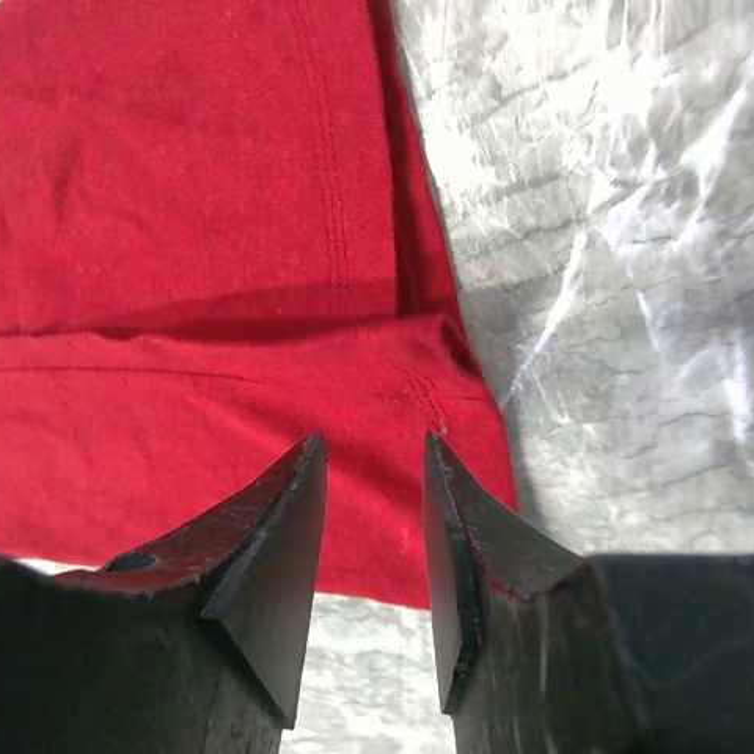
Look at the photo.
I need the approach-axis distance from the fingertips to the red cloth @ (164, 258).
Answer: 87mm.
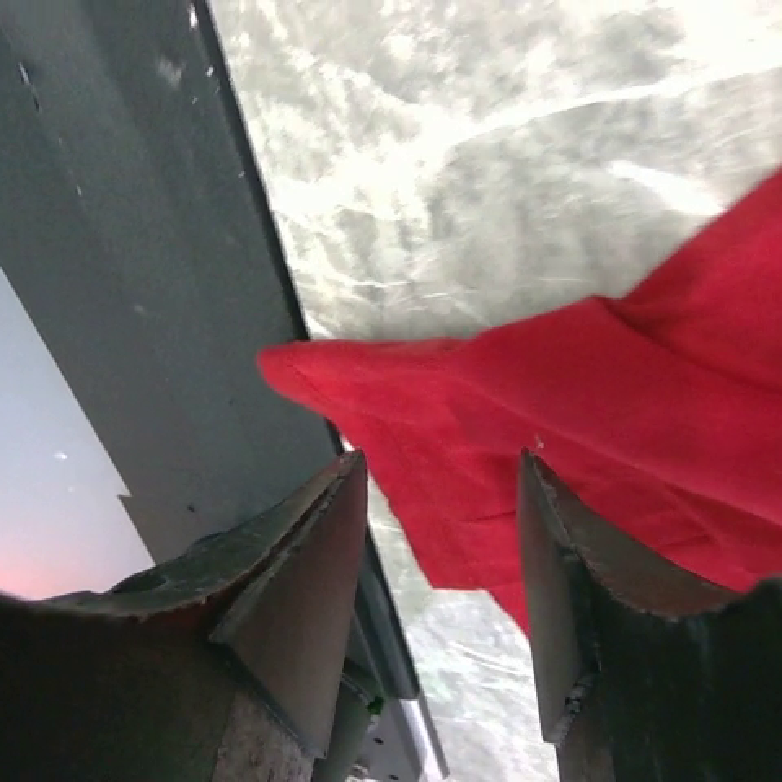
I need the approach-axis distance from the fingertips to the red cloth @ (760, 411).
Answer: 17mm.
